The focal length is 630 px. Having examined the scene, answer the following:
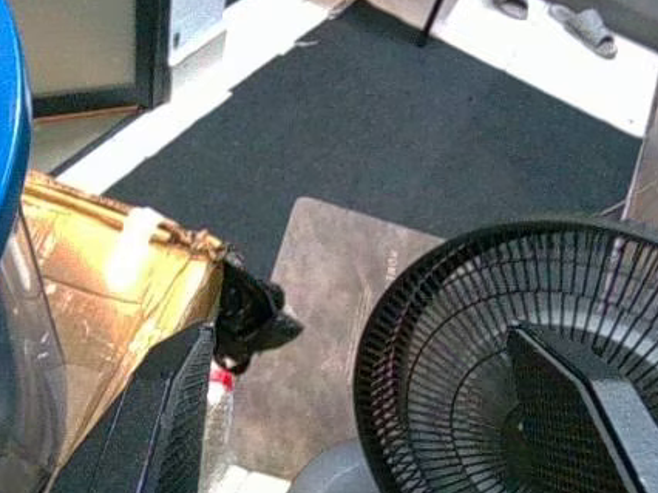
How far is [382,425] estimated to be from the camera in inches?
20.09

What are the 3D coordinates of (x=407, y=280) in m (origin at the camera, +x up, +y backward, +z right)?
(-0.025, -0.450, 0.055)

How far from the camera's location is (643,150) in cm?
136.6

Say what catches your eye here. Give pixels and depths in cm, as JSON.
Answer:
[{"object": "cardboard box", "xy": [105, 322], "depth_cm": 43.3}]

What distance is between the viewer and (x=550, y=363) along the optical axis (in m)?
0.095

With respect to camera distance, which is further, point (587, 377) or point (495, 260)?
point (495, 260)

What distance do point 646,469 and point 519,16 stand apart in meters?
1.809

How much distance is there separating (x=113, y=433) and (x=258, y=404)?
82.1 centimetres

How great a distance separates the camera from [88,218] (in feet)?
1.515

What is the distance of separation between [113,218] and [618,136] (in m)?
1.297

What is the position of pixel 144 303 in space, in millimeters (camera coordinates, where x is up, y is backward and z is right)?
(-41, -442, -133)

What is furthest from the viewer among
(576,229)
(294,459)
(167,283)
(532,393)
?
(294,459)

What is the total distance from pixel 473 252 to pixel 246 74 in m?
0.958

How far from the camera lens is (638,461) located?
2.93 inches

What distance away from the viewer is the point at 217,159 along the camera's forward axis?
1116mm

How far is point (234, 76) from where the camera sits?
49.94 inches

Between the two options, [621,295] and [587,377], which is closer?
[587,377]

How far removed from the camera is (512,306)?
435mm
